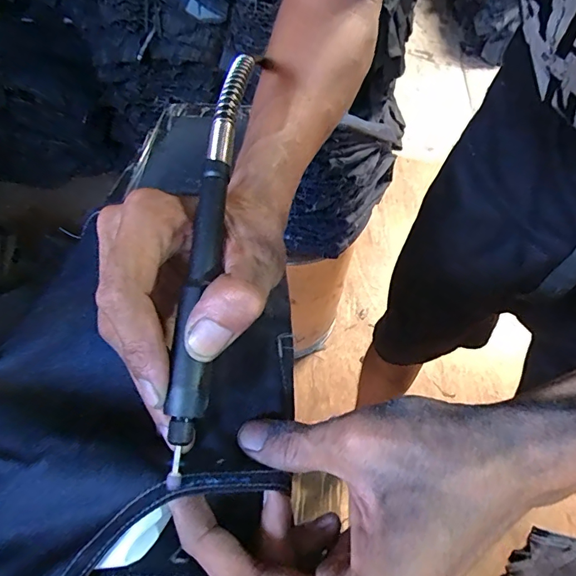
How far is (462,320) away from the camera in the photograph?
591 mm

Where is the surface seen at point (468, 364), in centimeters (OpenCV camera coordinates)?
(53.8, 22.9, 130.2)

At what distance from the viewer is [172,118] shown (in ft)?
1.372

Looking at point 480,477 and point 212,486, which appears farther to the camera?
point 212,486

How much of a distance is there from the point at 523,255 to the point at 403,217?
1384 mm

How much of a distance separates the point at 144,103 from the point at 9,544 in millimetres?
1486

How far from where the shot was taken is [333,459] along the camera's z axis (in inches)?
6.95

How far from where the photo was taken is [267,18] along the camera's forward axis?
1.261 metres

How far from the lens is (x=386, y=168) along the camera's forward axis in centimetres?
97.9

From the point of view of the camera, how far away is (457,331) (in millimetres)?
622

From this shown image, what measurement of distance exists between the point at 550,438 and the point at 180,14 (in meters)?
1.417

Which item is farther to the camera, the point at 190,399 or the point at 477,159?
the point at 477,159

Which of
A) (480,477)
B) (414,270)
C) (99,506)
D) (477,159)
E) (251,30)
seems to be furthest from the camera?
(251,30)

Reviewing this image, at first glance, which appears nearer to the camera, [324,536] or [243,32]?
[324,536]

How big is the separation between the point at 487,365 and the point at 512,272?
3.002 ft

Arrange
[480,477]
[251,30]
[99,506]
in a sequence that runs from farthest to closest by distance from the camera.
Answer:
[251,30] > [99,506] > [480,477]

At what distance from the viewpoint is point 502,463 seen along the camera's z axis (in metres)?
0.163

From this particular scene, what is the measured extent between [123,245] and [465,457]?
158 mm

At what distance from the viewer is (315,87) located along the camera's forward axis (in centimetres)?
31.4

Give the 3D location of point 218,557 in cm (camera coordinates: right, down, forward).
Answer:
(-2.7, 10.6, 17.1)

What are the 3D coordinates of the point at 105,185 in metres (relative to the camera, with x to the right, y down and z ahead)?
(-0.808, -0.455, 1.909)

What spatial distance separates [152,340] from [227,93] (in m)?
0.140

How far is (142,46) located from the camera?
130.0 cm
